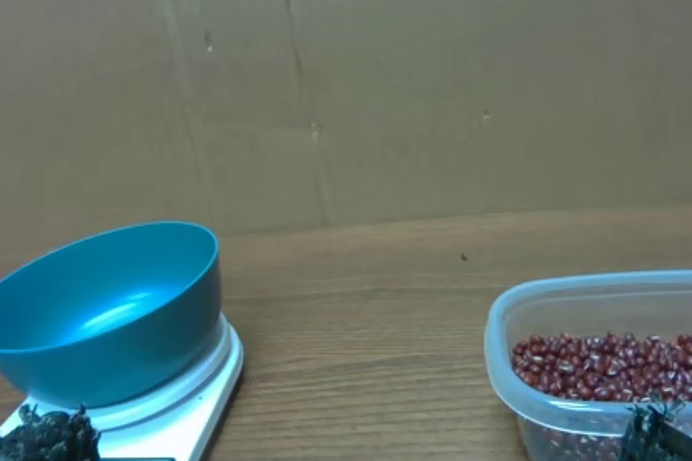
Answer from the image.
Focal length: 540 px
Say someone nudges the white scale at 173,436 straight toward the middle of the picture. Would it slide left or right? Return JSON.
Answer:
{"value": "right"}
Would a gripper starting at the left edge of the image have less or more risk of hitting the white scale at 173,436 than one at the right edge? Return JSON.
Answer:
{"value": "more"}
